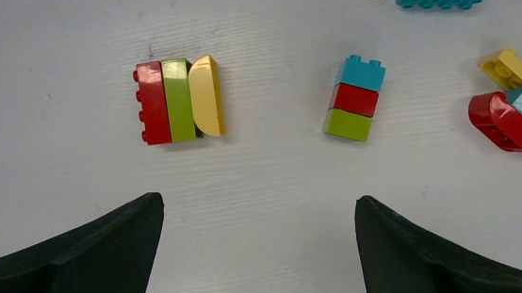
Would a line sliding down from the top of the photo reach the long yellow brick at pixel <504, 70> before the curved red brick at pixel <499, 122>? Yes.
If the image is covered over from the top downward, is the curved red brick at pixel <499, 122> hidden before the long yellow brick at pixel <504, 70>? No.
In the camera image, with column numbers increasing leftward, does the long yellow brick at pixel <504, 70> have a smaller or larger column number than the gripper? Smaller.
